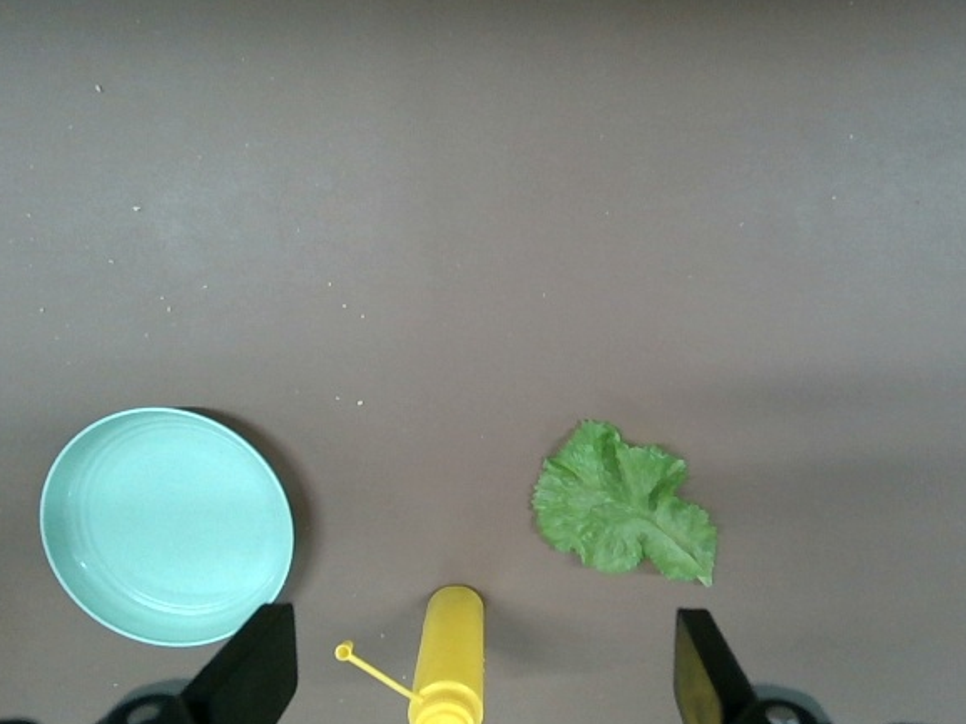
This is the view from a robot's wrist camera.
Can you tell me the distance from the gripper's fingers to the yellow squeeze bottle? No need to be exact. 11in
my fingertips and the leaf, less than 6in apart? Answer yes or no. no
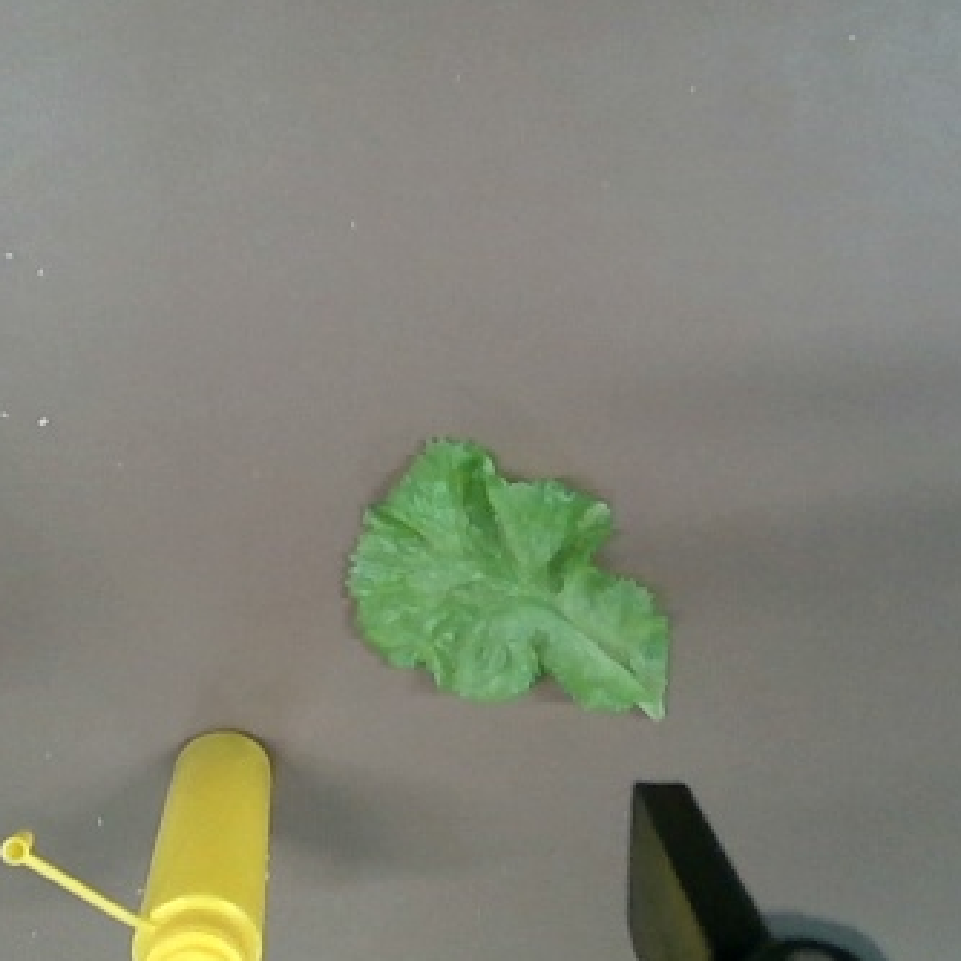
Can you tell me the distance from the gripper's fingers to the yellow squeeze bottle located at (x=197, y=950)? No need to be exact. 11in
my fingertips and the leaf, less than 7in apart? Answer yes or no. no
